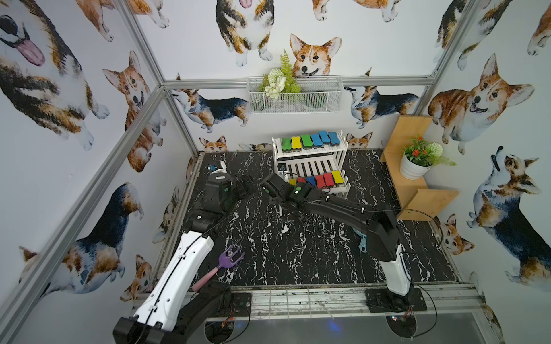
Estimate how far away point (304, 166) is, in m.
0.997
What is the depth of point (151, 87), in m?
0.899
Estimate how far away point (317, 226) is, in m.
0.948
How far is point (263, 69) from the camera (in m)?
0.897
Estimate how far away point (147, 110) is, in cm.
80.9
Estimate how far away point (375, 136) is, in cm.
122.6
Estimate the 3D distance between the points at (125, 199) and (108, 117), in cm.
27.1
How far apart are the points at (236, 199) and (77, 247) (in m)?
0.416
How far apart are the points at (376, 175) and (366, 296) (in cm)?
59.0
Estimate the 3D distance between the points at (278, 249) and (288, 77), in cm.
67.8
